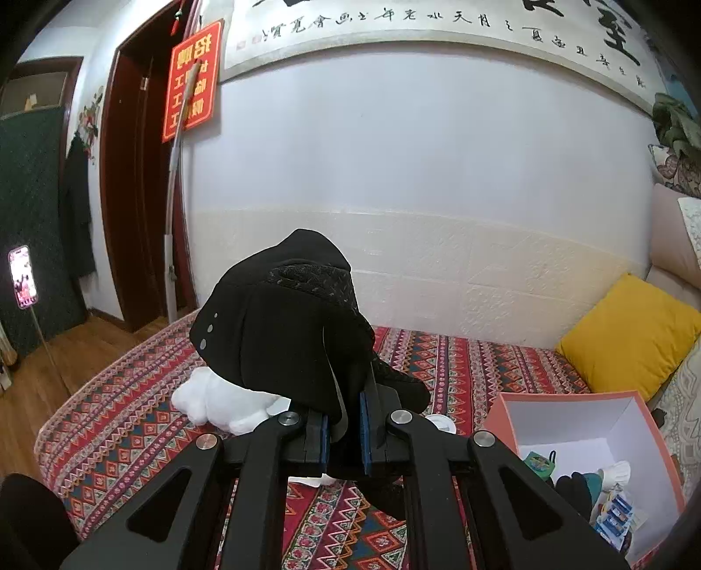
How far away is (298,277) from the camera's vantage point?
0.314ft

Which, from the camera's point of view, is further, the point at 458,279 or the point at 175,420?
the point at 458,279

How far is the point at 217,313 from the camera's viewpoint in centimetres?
9.3

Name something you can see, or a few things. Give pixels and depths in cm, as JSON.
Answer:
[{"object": "bed", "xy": [460, 364], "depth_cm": 59.5}, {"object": "black glove", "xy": [285, 320], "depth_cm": 8.7}]

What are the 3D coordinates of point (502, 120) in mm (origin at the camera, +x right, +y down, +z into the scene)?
(422, -467, 517)

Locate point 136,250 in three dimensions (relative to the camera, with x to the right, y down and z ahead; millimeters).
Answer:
(-1450, -307, 1440)

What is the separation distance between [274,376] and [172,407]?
525 mm

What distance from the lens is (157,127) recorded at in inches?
47.96

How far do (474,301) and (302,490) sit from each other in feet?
2.109

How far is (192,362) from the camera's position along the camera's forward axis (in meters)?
0.582

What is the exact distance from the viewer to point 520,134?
513 millimetres

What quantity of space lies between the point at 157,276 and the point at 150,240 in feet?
0.855

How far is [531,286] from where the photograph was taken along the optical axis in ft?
2.091

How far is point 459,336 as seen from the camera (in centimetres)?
75.5

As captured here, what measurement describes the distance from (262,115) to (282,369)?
91.3 cm

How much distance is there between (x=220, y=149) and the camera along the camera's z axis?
0.800 metres

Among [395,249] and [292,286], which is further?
[395,249]

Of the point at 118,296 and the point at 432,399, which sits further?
the point at 118,296
